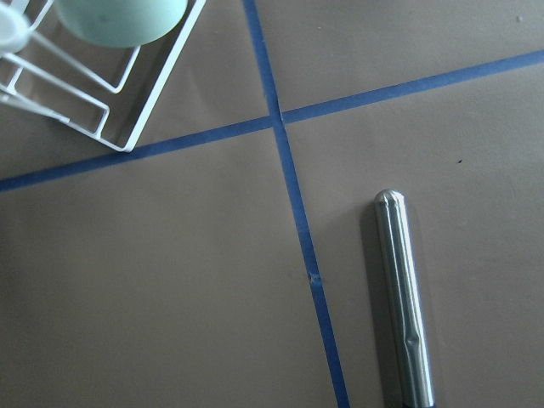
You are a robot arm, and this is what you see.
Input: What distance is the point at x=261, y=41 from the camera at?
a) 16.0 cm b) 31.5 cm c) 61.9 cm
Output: b
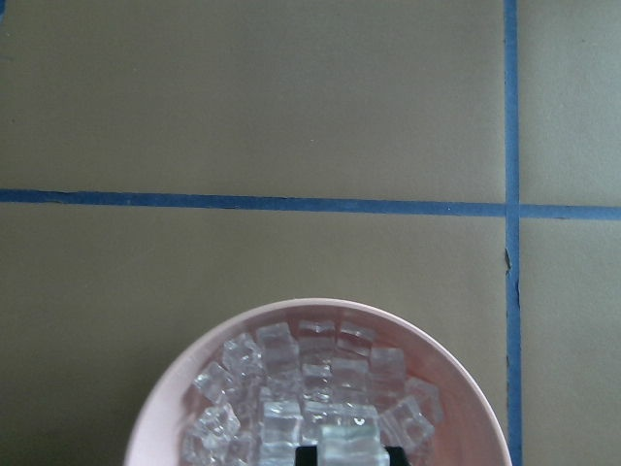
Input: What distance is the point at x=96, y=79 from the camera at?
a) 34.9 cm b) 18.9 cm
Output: a
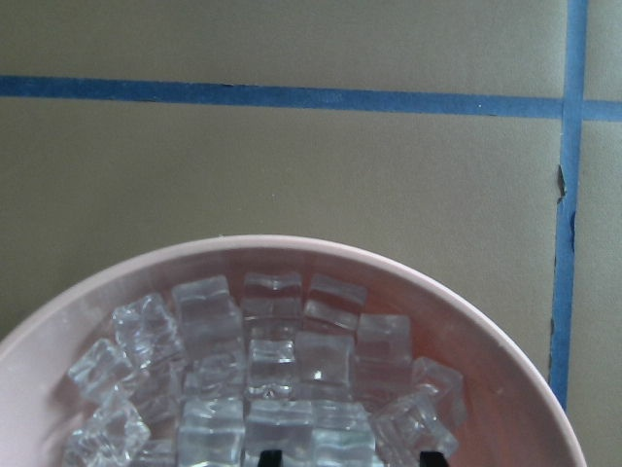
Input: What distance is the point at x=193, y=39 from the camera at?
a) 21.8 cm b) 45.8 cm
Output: a
